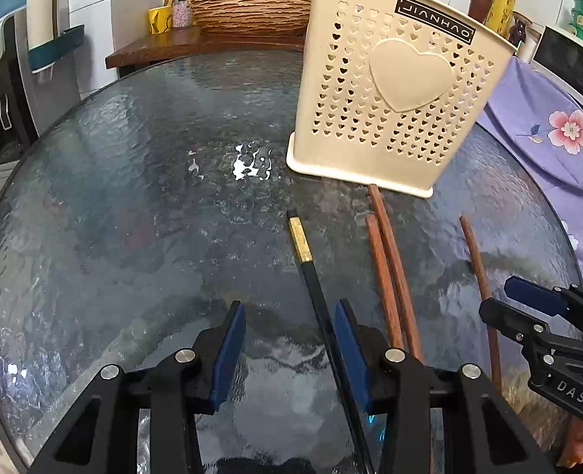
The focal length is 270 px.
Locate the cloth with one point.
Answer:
(571, 155)

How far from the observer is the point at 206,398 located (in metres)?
0.062

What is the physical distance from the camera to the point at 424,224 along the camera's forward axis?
0.193 meters

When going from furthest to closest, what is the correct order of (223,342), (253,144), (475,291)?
(253,144) → (475,291) → (223,342)

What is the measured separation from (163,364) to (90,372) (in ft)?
0.252

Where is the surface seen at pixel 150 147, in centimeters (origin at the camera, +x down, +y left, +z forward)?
(-8.2, 12.9, 20.8)

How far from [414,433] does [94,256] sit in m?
0.185

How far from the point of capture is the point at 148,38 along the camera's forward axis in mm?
564

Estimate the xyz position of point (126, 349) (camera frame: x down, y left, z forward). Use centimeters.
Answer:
(5.9, 8.6, 10.9)

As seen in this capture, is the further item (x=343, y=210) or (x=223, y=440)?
(x=343, y=210)

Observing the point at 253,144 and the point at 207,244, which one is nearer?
the point at 207,244

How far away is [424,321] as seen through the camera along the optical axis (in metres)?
0.141

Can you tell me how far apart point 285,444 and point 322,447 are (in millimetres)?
18

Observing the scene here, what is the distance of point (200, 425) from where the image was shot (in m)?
0.094

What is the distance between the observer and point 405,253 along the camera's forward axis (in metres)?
0.171

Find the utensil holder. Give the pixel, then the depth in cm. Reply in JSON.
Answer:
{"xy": [395, 94], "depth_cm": 14.2}

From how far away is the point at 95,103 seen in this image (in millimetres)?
267

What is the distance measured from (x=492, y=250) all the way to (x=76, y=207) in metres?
0.356

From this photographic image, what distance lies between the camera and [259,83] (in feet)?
1.068
